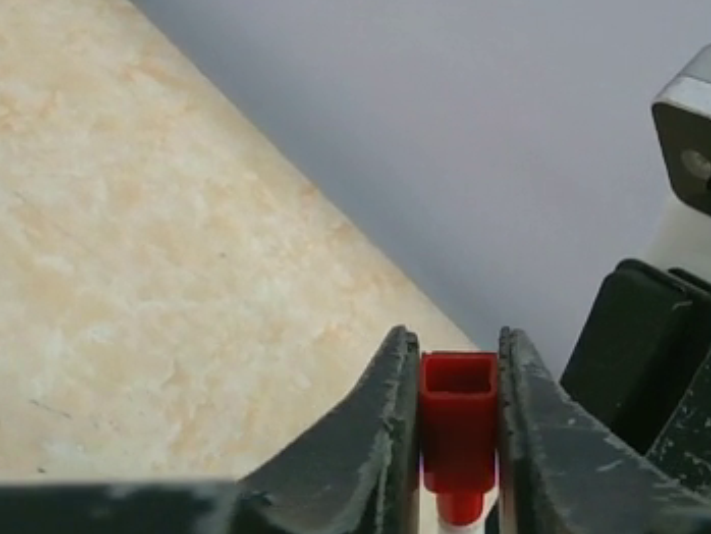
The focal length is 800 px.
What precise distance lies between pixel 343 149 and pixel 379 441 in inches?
29.19

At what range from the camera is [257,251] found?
0.675 meters

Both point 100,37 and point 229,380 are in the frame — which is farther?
point 100,37

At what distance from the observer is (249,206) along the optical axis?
70.6cm

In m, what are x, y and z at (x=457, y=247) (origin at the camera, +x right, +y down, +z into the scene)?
(0.104, -0.020, 0.803)

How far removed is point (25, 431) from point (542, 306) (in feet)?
1.610

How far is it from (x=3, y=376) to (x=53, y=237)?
117mm

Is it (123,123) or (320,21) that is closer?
(123,123)

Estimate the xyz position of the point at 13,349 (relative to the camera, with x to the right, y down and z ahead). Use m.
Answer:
(-0.197, 0.048, 0.491)

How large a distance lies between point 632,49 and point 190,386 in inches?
17.87

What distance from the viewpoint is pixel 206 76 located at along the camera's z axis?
2.719 ft

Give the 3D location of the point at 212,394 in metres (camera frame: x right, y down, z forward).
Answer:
(-0.094, 0.085, 0.553)

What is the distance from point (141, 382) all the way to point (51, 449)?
74 mm

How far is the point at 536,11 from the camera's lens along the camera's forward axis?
27.10 inches

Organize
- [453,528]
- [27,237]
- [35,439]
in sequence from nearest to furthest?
[453,528]
[35,439]
[27,237]

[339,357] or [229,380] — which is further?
[339,357]

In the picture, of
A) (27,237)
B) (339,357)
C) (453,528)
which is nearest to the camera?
(453,528)

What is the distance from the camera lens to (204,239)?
2.119 feet

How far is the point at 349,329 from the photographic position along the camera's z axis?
0.679m

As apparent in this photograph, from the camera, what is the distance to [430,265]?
31.62 inches

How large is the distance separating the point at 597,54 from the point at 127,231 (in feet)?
1.369

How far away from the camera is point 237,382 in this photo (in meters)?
0.573

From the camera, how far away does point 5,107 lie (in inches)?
24.17
